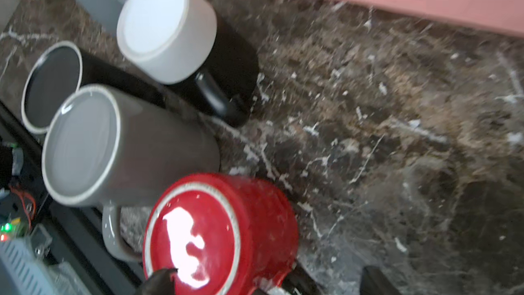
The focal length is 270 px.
Q1. Treating the picture as a map oriented with north at the top, which is further south: the red mug at <214, 247> or the grey mug at <112, 145>?
A1. the red mug

Q2. If this photo were flipped vertically, would the black mug at <52, 86> appear on the left or right side of the gripper?
A2. left

Q3. Splitting the image down the middle, would the right piece hold less or more of the grey mug at <112, 145> than the left piece?
A3. less

Q4. In this photo, which way should my eyes move to go from the grey mug at <112, 145> to the red mug at <214, 247>, left or right?
A4. right

